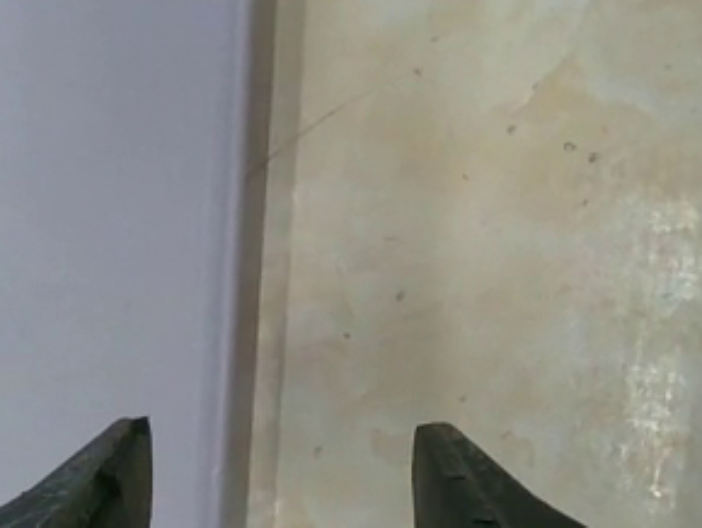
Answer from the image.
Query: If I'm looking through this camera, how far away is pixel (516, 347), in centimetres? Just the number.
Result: 20.8
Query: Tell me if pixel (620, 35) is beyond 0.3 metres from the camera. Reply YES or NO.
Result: NO
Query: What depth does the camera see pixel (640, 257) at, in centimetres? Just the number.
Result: 20.5
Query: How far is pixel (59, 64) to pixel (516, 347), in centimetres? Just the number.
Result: 12.0
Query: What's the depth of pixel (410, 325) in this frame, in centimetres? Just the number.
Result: 21.0
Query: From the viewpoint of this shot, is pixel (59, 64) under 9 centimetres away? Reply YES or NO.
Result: NO
